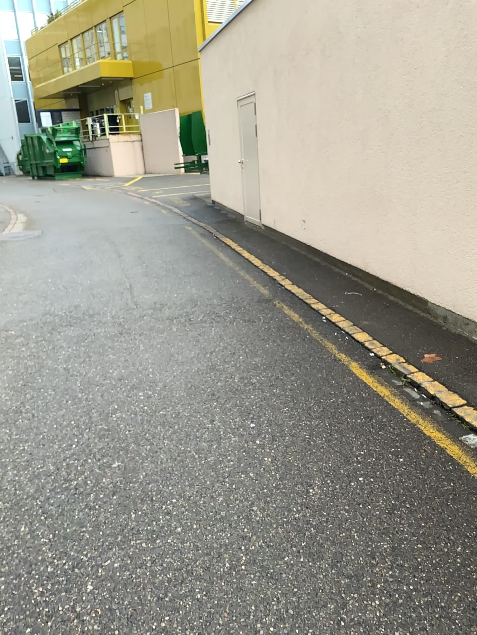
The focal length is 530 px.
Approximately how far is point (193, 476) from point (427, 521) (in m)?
1.08

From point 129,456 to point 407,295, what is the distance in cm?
313

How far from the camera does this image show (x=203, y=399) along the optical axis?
3.37m

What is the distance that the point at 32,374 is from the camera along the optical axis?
380 centimetres

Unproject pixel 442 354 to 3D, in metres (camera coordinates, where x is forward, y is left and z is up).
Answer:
(3.79, -1.46, -0.32)

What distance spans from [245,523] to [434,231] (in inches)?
116

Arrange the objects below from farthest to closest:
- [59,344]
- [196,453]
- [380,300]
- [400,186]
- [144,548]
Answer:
[380,300], [400,186], [59,344], [196,453], [144,548]

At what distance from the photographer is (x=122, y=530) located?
7.39 ft

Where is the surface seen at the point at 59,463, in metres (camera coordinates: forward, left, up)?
(2.74, 0.92, -0.79)

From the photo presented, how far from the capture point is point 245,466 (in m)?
2.68

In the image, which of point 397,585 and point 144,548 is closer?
point 397,585

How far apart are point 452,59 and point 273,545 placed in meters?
3.48

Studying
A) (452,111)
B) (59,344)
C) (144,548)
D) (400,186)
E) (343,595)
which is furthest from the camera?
(400,186)

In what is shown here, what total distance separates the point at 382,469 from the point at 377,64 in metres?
3.73

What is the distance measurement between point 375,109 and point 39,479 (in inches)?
164

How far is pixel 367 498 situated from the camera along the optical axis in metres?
2.42

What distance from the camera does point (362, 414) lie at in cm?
315

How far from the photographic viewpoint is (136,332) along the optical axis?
14.9 feet

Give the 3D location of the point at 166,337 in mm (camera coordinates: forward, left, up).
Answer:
(4406, 588, -223)

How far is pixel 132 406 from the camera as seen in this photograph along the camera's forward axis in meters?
3.30

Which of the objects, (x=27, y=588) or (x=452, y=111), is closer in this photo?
(x=27, y=588)

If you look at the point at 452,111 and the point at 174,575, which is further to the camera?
the point at 452,111

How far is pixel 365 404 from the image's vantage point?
327cm
